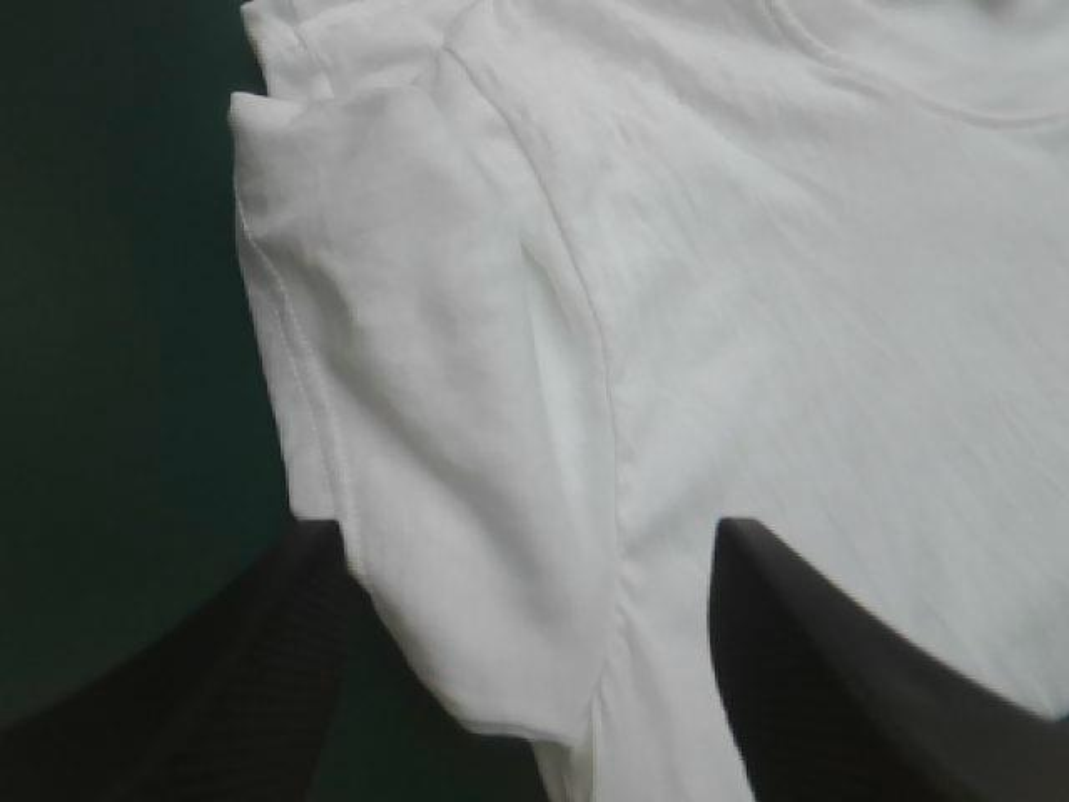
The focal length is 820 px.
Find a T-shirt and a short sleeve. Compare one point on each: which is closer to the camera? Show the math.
T-shirt: at (613, 276), depth ≈ 23.8 cm
Short sleeve: at (425, 318), depth ≈ 21.3 cm
Comparison: 21.3 < 23.8
Answer: short sleeve
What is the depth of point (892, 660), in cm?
8.0
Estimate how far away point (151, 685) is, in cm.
7.5
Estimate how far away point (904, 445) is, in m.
0.236
